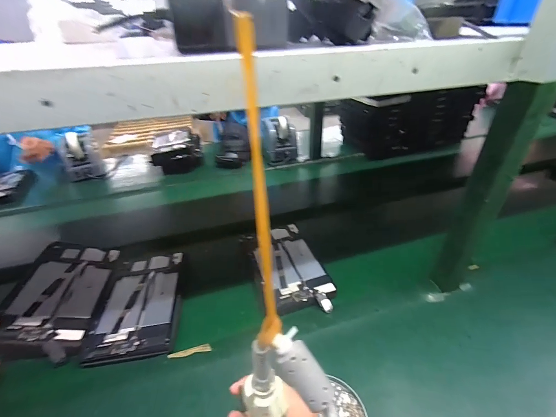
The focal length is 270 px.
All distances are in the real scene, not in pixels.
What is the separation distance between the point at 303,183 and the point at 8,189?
3.571ft

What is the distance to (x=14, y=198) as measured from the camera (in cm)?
98.3

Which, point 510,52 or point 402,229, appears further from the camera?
point 402,229

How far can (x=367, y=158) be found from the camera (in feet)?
3.762

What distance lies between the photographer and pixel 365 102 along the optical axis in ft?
3.278

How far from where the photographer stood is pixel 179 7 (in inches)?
10.72

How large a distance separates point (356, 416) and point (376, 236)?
925 mm

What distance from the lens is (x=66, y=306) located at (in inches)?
20.33

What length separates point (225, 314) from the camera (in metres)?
0.543

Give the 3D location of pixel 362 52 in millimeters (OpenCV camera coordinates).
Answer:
(91, -168, 292)

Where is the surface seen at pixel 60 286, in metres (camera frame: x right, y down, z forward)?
(-0.440, 0.158, 0.550)

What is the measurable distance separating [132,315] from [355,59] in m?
0.566

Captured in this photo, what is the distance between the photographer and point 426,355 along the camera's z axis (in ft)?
1.508

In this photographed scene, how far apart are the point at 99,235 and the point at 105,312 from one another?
0.577 metres

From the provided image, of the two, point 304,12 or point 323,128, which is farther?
point 323,128

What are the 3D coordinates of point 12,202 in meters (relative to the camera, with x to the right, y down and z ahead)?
(-0.947, -0.022, 0.969)

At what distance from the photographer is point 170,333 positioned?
492 mm

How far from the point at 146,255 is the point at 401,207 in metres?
0.978

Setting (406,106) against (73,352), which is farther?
(406,106)

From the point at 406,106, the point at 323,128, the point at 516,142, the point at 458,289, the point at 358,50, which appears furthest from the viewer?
the point at 323,128

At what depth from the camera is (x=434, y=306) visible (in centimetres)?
54.3

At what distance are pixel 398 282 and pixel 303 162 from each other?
64.4 centimetres

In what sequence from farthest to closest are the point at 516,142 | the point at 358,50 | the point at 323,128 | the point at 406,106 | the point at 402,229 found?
the point at 323,128 > the point at 402,229 > the point at 406,106 > the point at 516,142 > the point at 358,50
